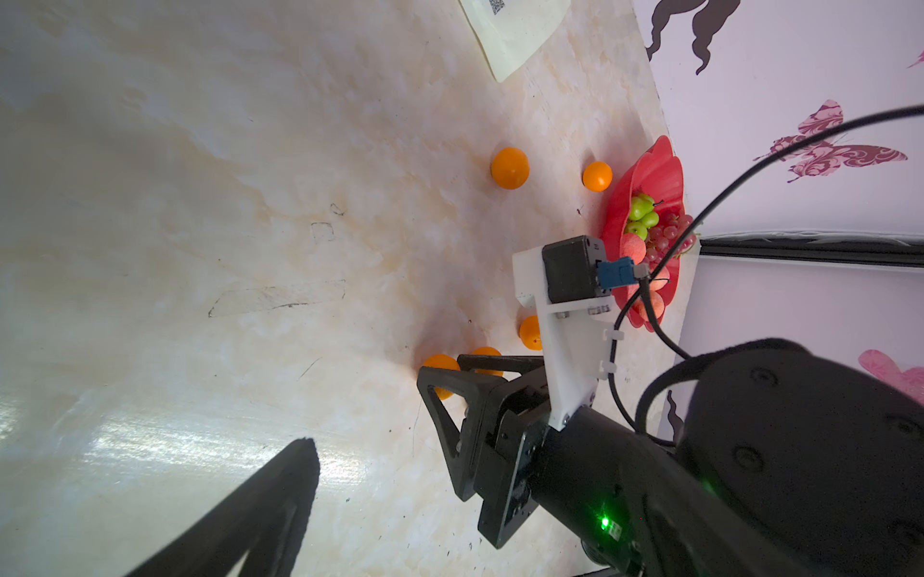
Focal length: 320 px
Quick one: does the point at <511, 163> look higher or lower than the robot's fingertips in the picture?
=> higher
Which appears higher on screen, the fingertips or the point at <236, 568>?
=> the fingertips
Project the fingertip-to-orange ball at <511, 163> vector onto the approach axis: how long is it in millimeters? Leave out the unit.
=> 217
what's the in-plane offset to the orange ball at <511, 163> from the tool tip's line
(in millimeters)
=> right: 41, up: 45
